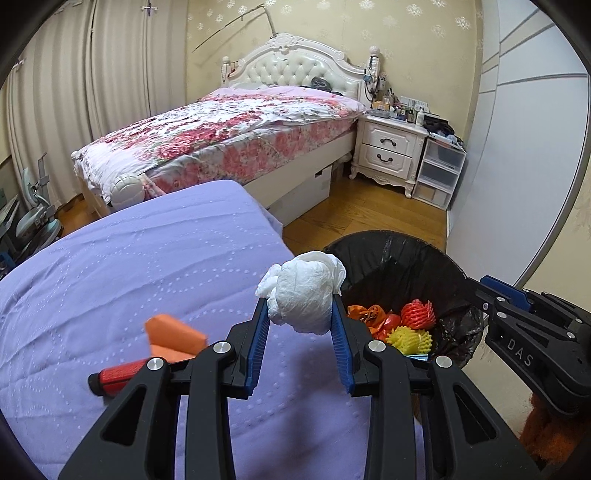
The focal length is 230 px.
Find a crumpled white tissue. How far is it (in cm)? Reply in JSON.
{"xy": [307, 284], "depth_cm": 10.2}
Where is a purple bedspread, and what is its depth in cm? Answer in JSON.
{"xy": [129, 266], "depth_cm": 20.2}
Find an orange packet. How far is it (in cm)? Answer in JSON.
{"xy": [177, 334], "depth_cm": 13.7}
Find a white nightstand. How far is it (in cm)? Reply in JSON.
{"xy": [388, 148], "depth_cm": 146.3}
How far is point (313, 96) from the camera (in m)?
1.372
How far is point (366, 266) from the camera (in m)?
0.357
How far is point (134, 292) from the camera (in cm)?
17.8
